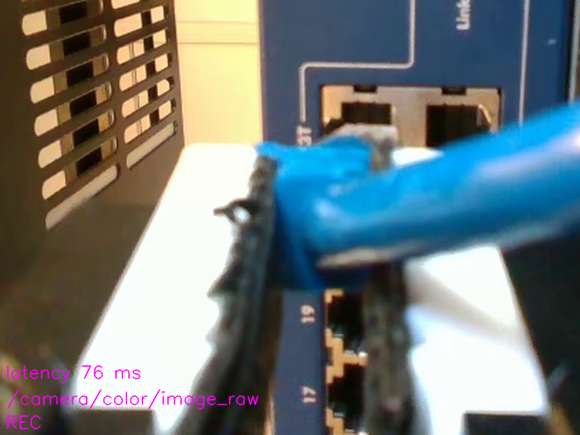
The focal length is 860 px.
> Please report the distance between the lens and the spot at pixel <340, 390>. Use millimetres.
Around 146 mm
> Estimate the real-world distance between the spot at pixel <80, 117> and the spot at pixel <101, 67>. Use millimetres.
Around 33 mm
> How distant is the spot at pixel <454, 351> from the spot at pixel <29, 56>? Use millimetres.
Around 329 mm
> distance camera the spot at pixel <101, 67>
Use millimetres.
Around 435 mm
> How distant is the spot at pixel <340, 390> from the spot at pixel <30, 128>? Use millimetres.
Around 264 mm
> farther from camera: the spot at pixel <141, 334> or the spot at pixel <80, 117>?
The spot at pixel <80, 117>
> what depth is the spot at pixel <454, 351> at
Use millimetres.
Around 73 mm
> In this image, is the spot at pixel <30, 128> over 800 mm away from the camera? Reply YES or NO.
NO
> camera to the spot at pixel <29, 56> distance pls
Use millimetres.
Around 368 mm
